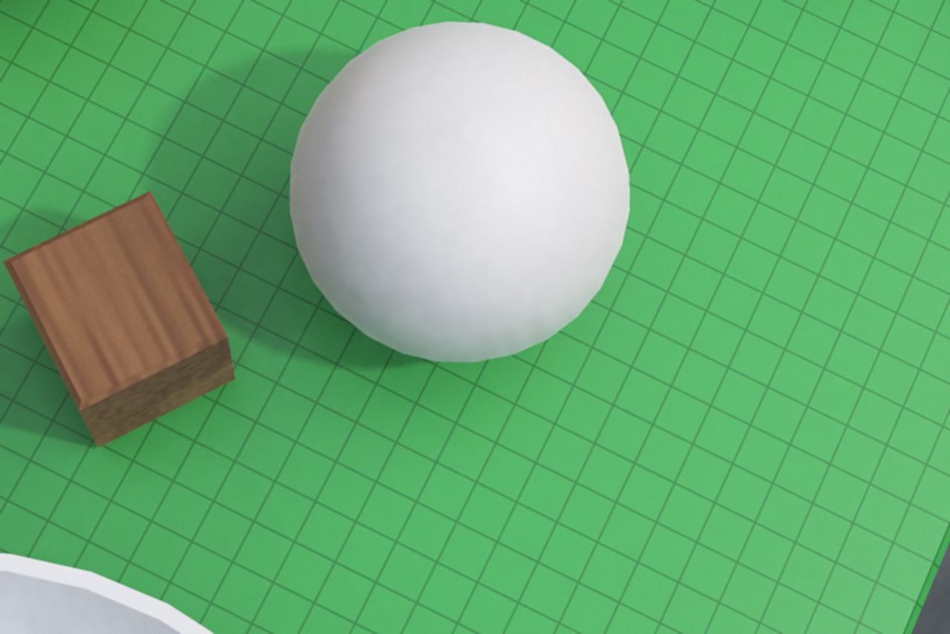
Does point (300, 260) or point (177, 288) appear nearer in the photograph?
point (177, 288)

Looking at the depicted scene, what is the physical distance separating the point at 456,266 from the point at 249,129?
0.280 feet

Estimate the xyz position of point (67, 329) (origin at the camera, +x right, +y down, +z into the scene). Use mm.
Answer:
(-77, 2, 370)

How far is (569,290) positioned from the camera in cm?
37.0

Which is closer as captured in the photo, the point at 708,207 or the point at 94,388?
the point at 94,388

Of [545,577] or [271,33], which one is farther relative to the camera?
[271,33]

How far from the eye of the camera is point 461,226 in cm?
35.4

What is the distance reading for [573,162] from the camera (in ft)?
1.186

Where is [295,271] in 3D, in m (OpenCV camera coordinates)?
(-0.038, -0.010, 0.415)

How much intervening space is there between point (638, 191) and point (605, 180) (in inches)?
2.30

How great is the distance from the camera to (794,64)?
43.6 cm

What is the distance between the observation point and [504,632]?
39.8cm

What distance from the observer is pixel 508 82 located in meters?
0.361

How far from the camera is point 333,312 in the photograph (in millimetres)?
413

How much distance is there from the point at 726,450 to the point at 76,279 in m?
0.138

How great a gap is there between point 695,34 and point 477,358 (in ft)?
0.337

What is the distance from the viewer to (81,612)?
0.354 meters

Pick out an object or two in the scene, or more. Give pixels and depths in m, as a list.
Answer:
- block (123,318): 0.372 m
